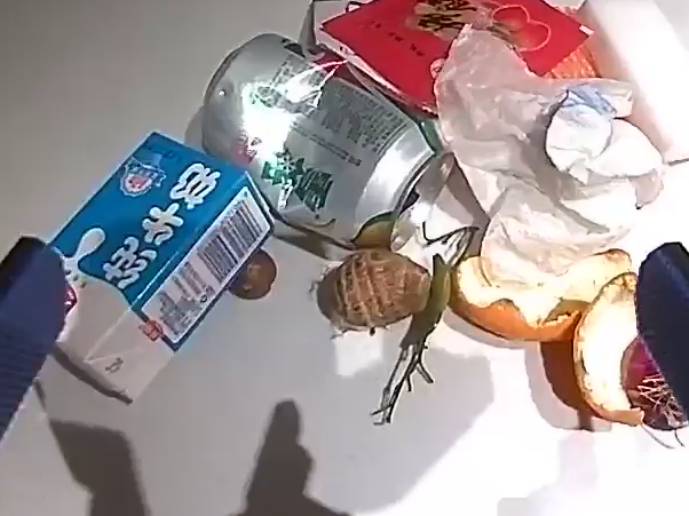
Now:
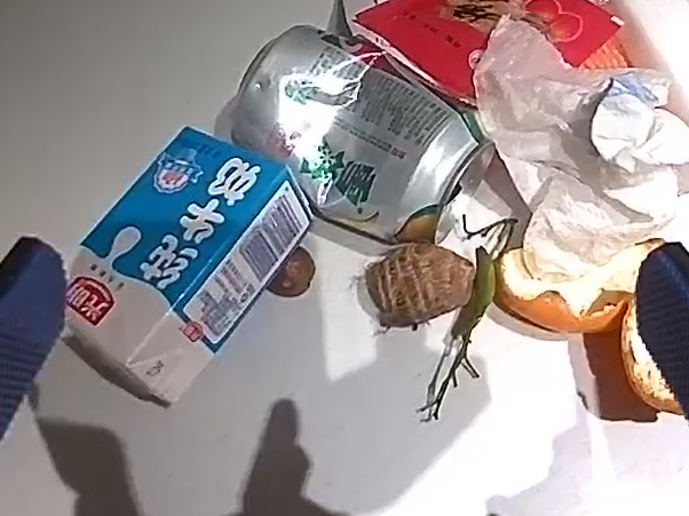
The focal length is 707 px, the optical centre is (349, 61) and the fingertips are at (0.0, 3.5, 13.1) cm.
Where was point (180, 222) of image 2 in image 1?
[142, 224]
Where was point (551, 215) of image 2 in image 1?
[508, 224]
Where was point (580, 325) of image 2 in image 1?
[535, 334]
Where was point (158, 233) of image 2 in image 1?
[121, 235]
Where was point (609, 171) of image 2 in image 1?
[564, 182]
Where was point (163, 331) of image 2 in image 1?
[121, 329]
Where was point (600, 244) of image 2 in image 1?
[556, 254]
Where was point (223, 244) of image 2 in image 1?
[181, 247]
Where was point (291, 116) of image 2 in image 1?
[254, 122]
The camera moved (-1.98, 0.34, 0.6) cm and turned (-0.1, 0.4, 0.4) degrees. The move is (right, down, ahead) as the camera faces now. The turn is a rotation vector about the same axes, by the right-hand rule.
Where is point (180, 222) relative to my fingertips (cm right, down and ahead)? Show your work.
Same point in image 1: (142, 224)
Lens distortion: too large to triangulate
Depth by eye ~ 27.9 cm
Right of the camera ~ -6.9 cm
Down from the camera ~ 6.6 cm
Offset = (right, down, depth) - fingertips = (-6.9, 6.6, 27.9) - (0.0, 3.5, 13.1) = (-6.9, 3.1, 14.8) cm
Between the fingers? no
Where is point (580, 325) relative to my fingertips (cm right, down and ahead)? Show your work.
Same point in image 1: (535, 334)
Lens distortion: too large to triangulate
Depth by eye ~ 27.4 cm
Right of the camera ~ 9.8 cm
Down from the camera ~ 11.2 cm
Offset = (right, down, depth) - fingertips = (9.8, 11.2, 27.4) - (0.0, 3.5, 13.1) = (9.8, 7.7, 14.3) cm
Between the fingers? no
